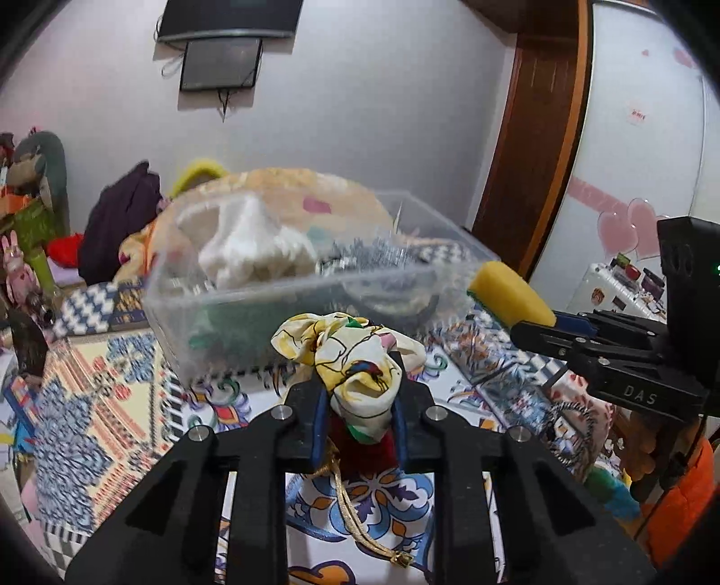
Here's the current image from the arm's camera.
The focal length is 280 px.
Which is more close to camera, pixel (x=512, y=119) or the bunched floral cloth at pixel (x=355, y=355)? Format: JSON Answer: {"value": "bunched floral cloth at pixel (x=355, y=355)"}
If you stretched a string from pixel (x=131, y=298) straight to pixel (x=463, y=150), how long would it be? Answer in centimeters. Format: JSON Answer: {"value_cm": 230.4}
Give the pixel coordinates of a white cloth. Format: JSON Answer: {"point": [252, 251]}
